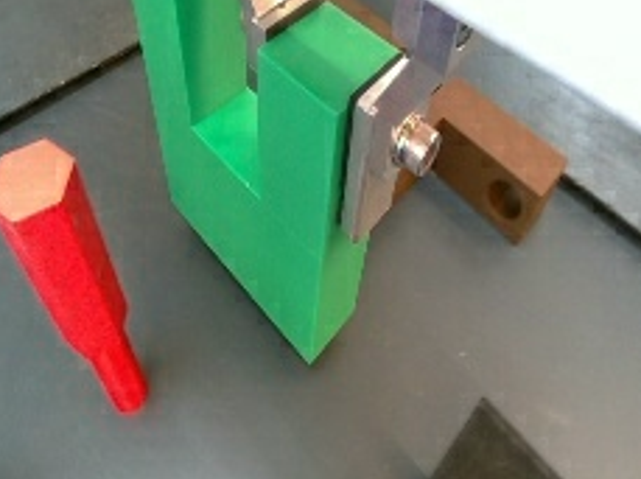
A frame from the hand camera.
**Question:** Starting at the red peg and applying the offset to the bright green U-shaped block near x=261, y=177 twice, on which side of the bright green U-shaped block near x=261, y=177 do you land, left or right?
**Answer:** right

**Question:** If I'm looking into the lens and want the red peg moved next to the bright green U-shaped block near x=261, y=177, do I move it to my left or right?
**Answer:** left

